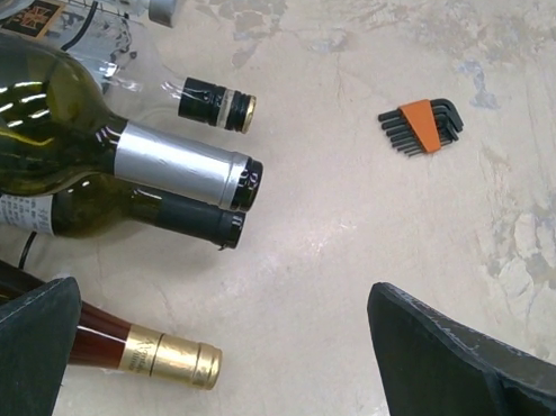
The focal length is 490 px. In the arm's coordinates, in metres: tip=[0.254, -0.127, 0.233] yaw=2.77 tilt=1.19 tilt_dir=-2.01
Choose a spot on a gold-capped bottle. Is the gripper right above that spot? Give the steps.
Gold-capped bottle: pixel (170, 356)
Going straight down, the gripper lands at: (182, 337)
Error right in the picture: about -0.007 m
Error up in the picture: about -0.012 m
Picture right, in the arm's axes = (cos(yaw), sin(yaw)) = (cos(2.77), sin(2.77)) = (-0.932, 0.363)
Picture up, in the arm's axes = (-sin(yaw), cos(yaw)) = (-0.363, -0.932)
Move = error right * picture right + error up * picture up = -0.007 * (-0.932, 0.363) + (-0.012) * (-0.363, -0.932) = (0.011, 0.009) m
Goal = tip + move = (0.254, -0.127) + (0.011, 0.009) = (0.265, -0.118) m
Distance to move = sqrt(0.011^2 + 0.009^2) = 0.014 m
Lined up (within 0.02 m)? 0.014 < 0.02, so yes
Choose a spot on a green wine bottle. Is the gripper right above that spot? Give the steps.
Green wine bottle: pixel (45, 134)
Going straight down, the gripper lands at: (182, 337)
Error right in the picture: about -0.071 m
Error up in the picture: about 0.073 m
Picture right, in the arm's axes = (cos(yaw), sin(yaw)) = (cos(2.77), sin(2.77)) = (-0.932, 0.363)
Picture up, in the arm's axes = (-sin(yaw), cos(yaw)) = (-0.363, -0.932)
Move = error right * picture right + error up * picture up = -0.071 * (-0.932, 0.363) + 0.073 * (-0.363, -0.932) = (0.040, -0.094) m
Goal = tip + move = (0.254, -0.127) + (0.040, -0.094) = (0.294, -0.221) m
Distance to move = sqrt(0.040^2 + (-0.094)^2) = 0.102 m
Lined up (within 0.02 m)? 0.102 >= 0.02, so no
